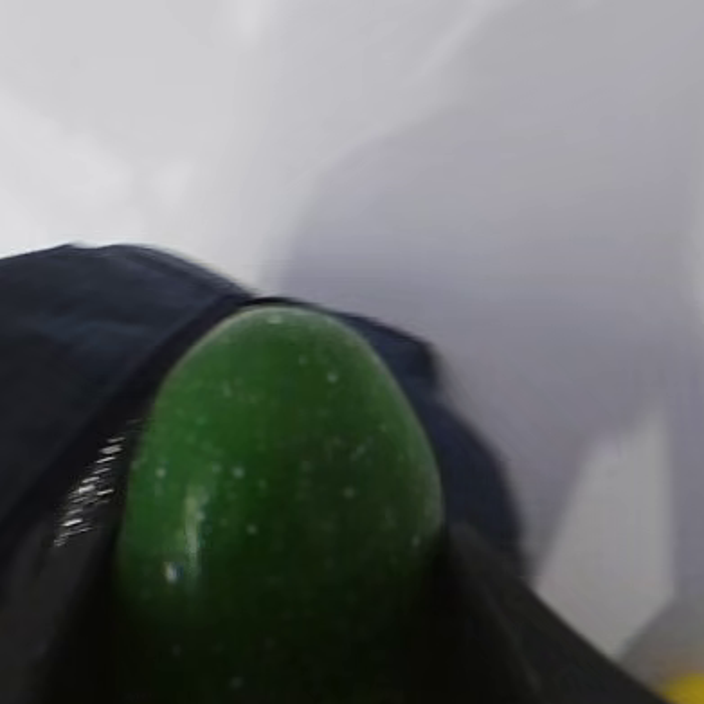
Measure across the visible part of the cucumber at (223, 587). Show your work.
Real span ≈ 3.6 cm
Edges: (114, 578), (423, 606)
Apparent span = √((423 − 114)² + (606 − 578)²) = 310 px
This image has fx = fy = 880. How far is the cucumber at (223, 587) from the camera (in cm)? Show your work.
Depth = focal length × real span ÷ apparent span = 880 × 3.6 ÷ 310 = 10.2 cm
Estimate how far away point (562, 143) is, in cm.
31.2
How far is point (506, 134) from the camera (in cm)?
32.4
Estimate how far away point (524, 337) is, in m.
0.314
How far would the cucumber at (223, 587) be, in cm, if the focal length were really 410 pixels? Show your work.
Depth = focal length × real span ÷ apparent span = 410 × 3.6 ÷ 310 = 4.8 cm
